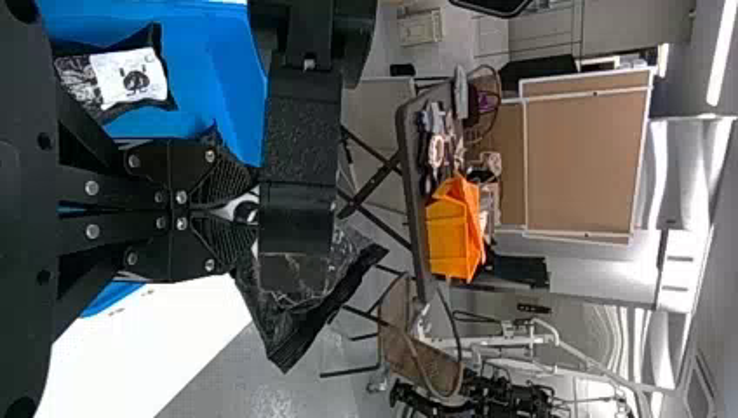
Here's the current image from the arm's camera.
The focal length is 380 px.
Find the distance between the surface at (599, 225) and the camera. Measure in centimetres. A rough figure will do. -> 329
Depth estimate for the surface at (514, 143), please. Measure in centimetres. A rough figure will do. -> 327
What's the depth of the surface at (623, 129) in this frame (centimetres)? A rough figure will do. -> 295
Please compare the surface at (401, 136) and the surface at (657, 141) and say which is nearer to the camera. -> surface at (401, 136)
